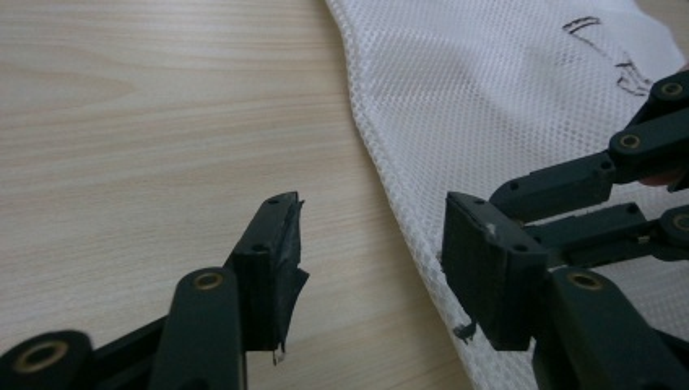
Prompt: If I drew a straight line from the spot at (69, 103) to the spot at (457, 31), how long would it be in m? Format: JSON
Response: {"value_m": 0.224}

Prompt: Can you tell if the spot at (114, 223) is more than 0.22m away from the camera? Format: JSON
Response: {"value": false}

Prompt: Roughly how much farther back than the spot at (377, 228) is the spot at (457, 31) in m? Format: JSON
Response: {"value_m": 0.066}

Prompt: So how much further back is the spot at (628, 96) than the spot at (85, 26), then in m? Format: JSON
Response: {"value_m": 0.039}

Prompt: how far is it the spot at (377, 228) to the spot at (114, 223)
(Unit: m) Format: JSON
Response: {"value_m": 0.110}

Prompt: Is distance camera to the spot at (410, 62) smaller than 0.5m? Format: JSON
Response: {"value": true}

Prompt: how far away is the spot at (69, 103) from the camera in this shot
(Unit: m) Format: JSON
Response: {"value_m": 0.153}

